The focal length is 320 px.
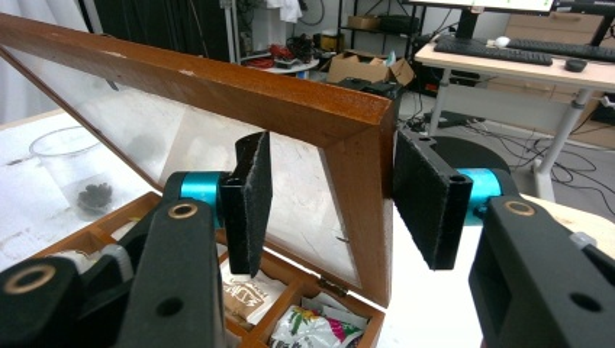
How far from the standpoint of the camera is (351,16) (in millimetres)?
2885

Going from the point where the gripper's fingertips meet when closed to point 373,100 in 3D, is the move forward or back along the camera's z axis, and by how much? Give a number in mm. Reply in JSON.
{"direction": "back", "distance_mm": 22}

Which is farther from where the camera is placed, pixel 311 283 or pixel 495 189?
pixel 311 283

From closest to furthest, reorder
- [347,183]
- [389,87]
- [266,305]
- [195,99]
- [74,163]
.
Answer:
[347,183] < [195,99] < [266,305] < [74,163] < [389,87]

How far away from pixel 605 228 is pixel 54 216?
0.680m

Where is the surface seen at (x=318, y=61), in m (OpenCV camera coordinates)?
(0.113, -1.127, 3.174)

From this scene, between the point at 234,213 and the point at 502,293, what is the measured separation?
0.209 ft

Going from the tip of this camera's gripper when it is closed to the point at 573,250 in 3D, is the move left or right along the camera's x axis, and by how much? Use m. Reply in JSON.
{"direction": "right", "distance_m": 0.041}

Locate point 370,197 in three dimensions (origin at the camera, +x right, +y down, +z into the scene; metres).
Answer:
(0.022, 0.009, 0.110)

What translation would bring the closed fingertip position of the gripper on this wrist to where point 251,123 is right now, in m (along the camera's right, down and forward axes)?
(-0.030, -0.025, 0.007)

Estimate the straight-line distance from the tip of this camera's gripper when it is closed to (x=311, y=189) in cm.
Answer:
2.9

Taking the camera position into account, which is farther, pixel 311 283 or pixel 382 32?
pixel 382 32

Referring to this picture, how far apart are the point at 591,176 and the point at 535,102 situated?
0.598m

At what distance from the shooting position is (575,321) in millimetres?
46

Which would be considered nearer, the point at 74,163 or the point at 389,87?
the point at 74,163

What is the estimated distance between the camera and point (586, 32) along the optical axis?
163.7cm

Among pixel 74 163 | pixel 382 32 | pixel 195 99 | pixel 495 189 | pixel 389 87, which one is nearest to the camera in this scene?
pixel 495 189

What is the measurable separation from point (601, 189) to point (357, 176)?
2.115 m

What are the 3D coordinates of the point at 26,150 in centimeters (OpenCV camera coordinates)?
(-44.5, -3.7, 49.7)

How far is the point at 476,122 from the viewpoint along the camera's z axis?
2.257 metres

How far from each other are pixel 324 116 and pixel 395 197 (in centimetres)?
4.0

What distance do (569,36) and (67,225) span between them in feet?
7.475

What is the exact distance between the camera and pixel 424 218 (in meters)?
0.087

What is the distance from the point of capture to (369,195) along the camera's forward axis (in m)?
0.108

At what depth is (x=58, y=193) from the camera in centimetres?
40.5

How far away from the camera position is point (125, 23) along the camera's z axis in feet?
5.440

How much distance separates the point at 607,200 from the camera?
1.519 meters
